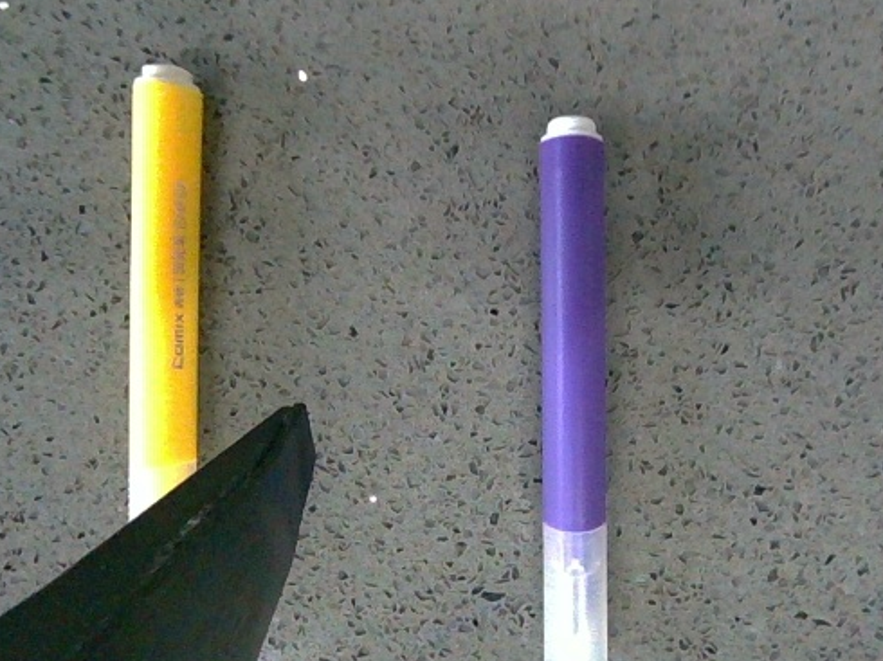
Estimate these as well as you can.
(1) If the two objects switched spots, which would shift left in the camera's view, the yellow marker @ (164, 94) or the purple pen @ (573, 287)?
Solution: the purple pen
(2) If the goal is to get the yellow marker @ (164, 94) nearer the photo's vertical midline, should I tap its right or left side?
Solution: left
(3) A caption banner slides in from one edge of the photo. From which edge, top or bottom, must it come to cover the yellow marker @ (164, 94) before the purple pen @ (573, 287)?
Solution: top
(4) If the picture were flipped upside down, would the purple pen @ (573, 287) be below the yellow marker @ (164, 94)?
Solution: no
